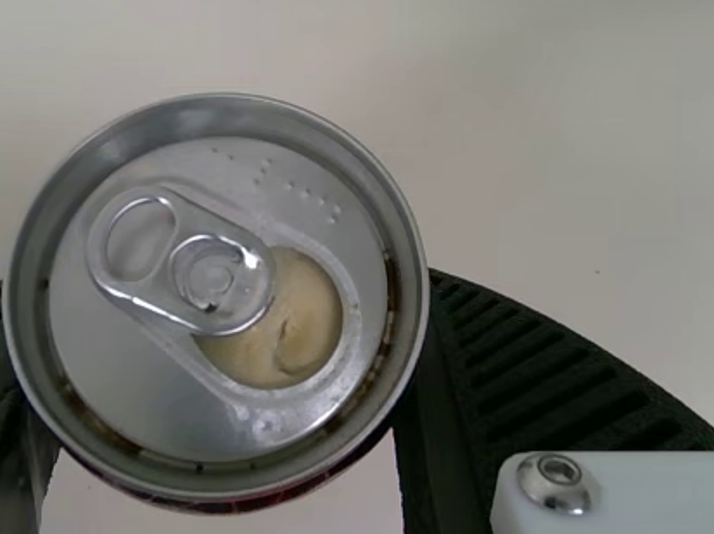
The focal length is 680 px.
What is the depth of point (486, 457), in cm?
7.9
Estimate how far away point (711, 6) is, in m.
0.303
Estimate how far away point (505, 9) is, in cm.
29.8
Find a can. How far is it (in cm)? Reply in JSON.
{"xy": [159, 239], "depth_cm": 10.3}
